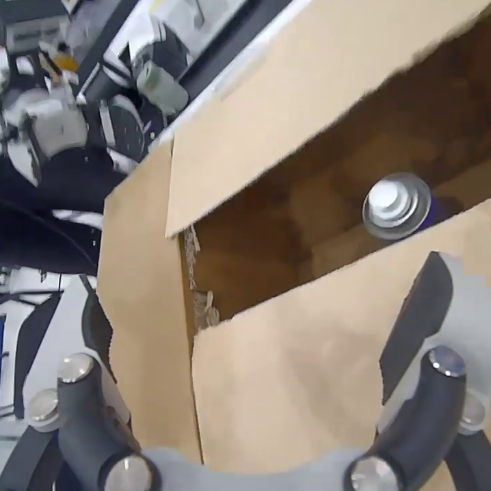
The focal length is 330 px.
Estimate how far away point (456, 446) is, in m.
0.076
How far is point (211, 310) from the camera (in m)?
0.235
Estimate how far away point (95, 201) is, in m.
0.894
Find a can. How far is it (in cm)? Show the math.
Position in the image: (399, 207)
Endpoints: (364, 223), (430, 190)
Span in the image = sqrt((430 - 364)**2 + (223 - 190)**2) = 74 px
Actual span ~ 5.5 cm
Distance = focal length * actual span / span in the image = 330 * 5.5 / 74 = 24.5 cm
